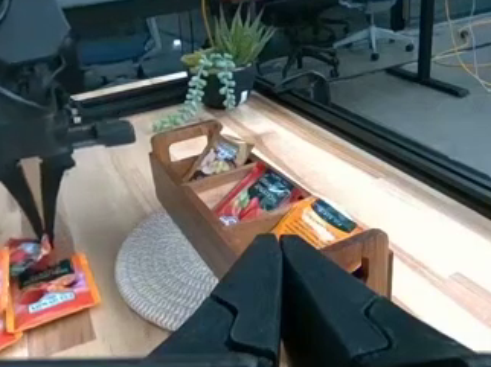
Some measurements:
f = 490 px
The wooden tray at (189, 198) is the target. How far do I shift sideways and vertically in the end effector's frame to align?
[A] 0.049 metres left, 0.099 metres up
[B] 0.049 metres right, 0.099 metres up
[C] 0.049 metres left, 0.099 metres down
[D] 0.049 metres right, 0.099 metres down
[C] 0.049 metres left, 0.099 metres down
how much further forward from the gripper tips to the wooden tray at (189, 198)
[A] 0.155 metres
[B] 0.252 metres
[B] 0.252 metres
